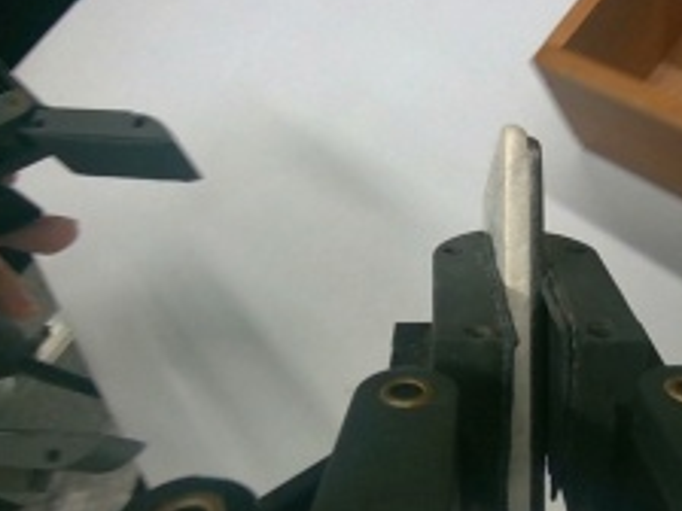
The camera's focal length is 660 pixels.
Q: Depth of the thin white card located at (519,247) from the viewer, in m?
A: Roughly 0.090 metres from the viewpoint.
Q: Work out how far the thin white card located at (519,247) is from the spot at pixel (531,311). In m, please.
A: That's roughly 0.009 metres.
Q: Compute the norm of the vector from the spot at pixel (677,25) to the spot at pixel (330,107). In m, please.
A: I get 0.159 metres.
